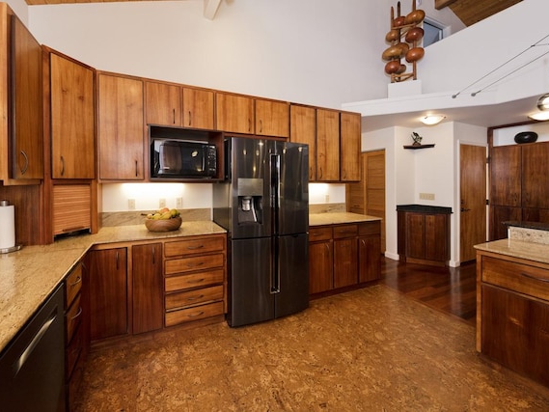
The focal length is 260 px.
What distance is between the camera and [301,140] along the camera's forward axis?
3.40 metres

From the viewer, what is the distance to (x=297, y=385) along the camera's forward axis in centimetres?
185

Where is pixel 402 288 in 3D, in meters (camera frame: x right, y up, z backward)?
(1.72, -1.11, -3.60)

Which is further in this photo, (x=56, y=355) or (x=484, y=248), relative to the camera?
(x=484, y=248)

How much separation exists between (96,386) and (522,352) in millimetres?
2939

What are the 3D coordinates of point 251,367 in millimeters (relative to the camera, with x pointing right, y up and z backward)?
(-179, -1238, -2029)

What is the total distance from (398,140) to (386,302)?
2.94m

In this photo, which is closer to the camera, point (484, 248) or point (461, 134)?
point (484, 248)

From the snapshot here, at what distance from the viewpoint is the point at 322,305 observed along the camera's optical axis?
3105 mm

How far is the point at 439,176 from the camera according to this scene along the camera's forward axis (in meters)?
4.65

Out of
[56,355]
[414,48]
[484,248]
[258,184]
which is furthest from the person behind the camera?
[414,48]

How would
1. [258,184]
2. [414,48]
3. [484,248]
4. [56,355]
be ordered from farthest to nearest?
[414,48] > [258,184] > [484,248] > [56,355]

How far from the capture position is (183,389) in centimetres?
180

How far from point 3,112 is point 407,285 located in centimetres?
438

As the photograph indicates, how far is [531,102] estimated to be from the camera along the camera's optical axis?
11.8 feet

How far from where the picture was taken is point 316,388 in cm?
183

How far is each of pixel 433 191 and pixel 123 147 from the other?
15.8ft

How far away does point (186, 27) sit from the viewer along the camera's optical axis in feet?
9.80

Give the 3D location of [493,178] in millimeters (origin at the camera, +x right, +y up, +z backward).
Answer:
(4017, 513, -4979)

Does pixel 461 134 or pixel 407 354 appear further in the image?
pixel 461 134

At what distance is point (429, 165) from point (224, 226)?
3981 mm

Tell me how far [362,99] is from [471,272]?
10.7ft

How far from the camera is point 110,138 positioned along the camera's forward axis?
2.39 metres
